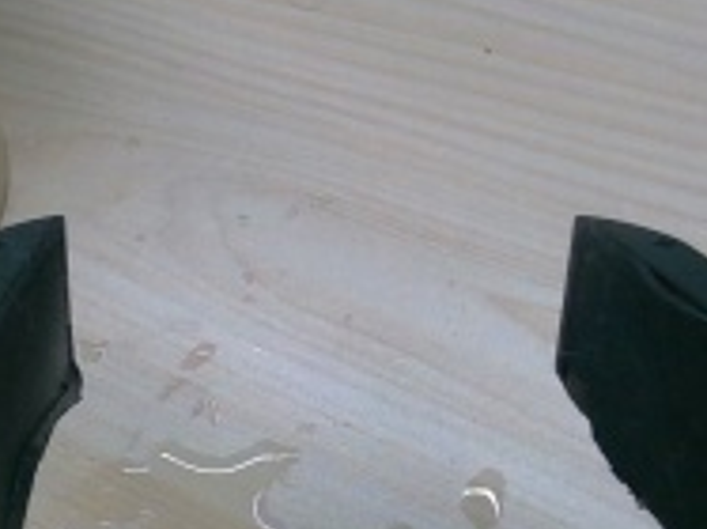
| lens-to-point (54,285) distance | 0.09 meters |
| point (595,474) vs point (436,32) nearer camera | point (595,474) |
| point (376,92)/point (448,383) farther from lens | point (376,92) |
| viewer distance to point (35,153) | 0.21 meters |
